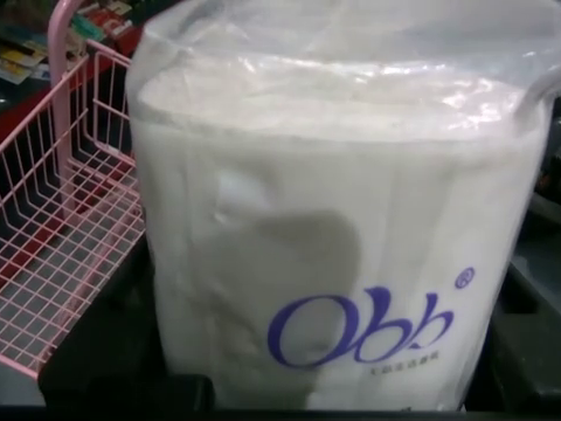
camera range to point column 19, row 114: 83.3 centimetres
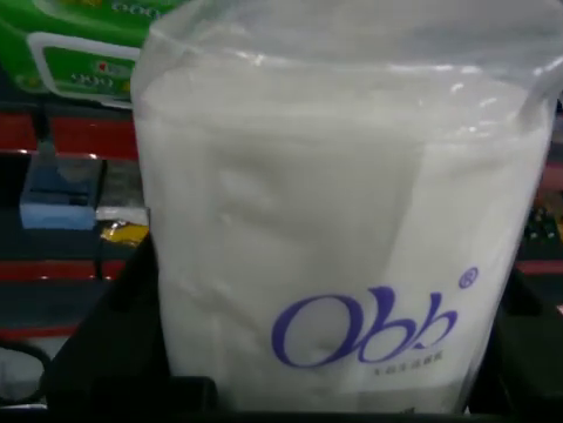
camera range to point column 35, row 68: 29.0 centimetres
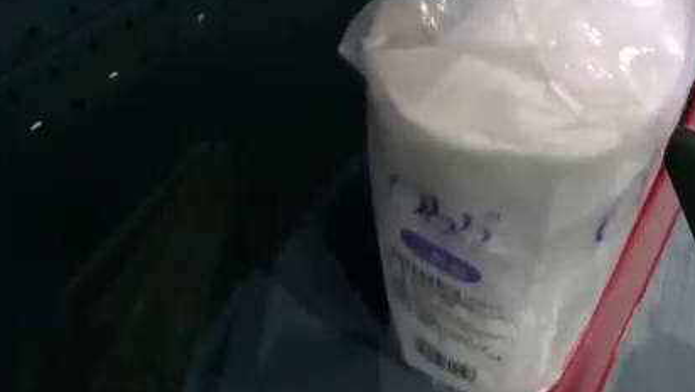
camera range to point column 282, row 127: 32.9 centimetres
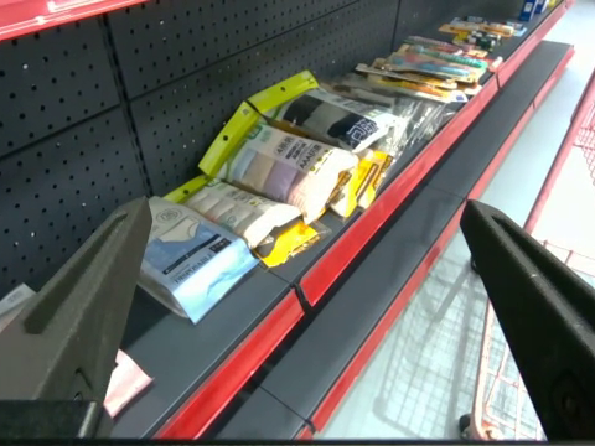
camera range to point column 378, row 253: 109.8 centimetres
